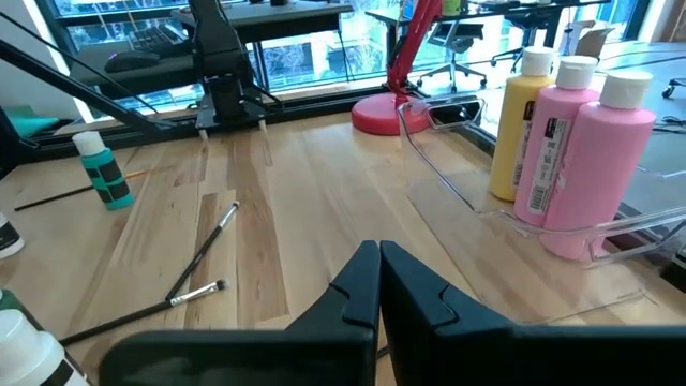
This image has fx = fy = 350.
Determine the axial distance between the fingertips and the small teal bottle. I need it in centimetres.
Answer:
30.6cm.
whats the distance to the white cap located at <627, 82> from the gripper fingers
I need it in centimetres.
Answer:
25.0cm.
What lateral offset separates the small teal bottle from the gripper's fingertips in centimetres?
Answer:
Left: 31.4cm.
